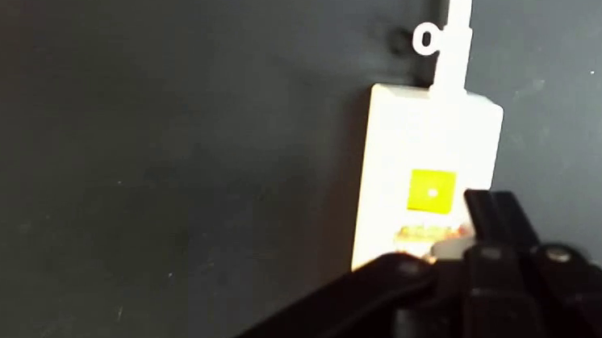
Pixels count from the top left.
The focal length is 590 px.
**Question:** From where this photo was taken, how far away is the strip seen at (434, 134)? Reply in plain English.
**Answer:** Its depth is about 0.241 metres.

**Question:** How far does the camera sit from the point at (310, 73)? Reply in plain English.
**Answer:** It's roughly 0.267 metres from the lens.

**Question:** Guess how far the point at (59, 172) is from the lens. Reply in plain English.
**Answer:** It's about 0.272 metres away.

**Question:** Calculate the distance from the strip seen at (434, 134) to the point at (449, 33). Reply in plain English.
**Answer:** The distance is about 0.045 metres.

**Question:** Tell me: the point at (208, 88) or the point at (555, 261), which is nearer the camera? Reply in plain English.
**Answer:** I'd say the point at (555, 261).

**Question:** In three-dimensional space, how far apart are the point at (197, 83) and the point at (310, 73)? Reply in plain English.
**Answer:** Roughly 0.049 metres in a straight line.

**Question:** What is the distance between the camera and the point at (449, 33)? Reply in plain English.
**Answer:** Close to 0.247 metres.

